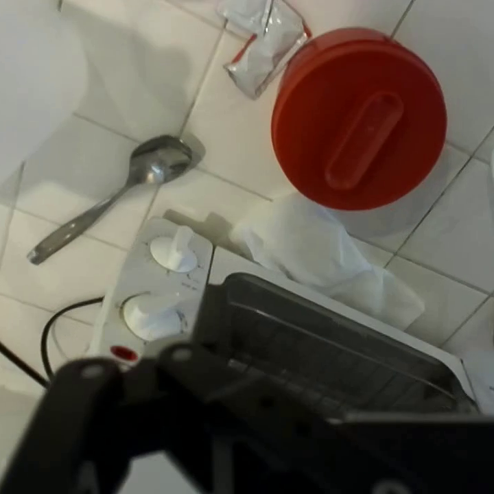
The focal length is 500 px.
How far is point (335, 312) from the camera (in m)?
0.463
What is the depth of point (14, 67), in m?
0.284
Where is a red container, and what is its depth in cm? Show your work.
Pixel: (359, 112)
Edges: (317, 202), (397, 43)
Apparent span = sqrt((397 - 317)^2 + (202 - 43)^2) = 178 px
Physical span: about 11.8 cm
Depth = focal length * physical span / apparent span = 500 * 11.8 / 178 = 33.1 cm
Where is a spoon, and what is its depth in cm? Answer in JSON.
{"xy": [161, 158], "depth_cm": 40.0}
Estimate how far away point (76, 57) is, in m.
0.378
